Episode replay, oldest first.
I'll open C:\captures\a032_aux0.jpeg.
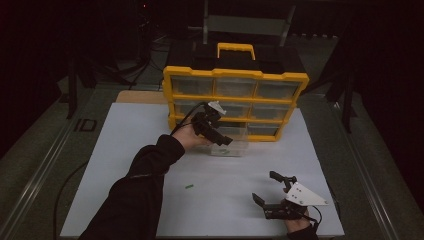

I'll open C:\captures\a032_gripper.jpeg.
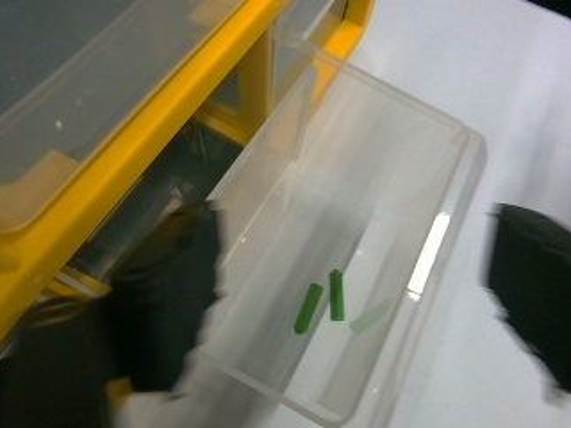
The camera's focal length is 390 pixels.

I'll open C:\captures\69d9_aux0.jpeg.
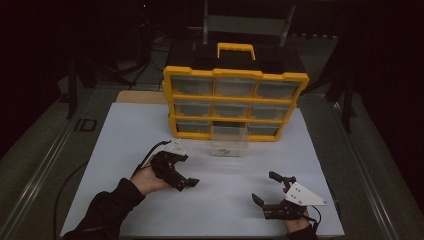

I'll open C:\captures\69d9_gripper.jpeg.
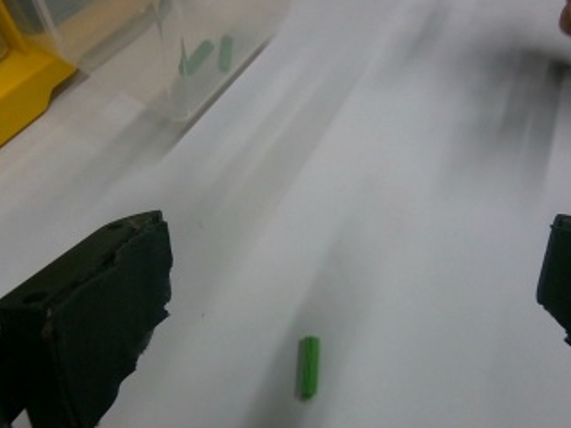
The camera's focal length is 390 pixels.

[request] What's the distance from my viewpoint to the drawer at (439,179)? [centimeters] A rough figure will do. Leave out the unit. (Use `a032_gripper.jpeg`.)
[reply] 15
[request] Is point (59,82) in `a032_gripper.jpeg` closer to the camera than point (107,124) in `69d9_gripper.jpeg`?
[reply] Yes
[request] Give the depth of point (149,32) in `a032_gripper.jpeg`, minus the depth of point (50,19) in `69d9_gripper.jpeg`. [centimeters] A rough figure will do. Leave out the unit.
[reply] -7
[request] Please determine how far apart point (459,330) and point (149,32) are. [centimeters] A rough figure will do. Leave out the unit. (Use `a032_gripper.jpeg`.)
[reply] 21
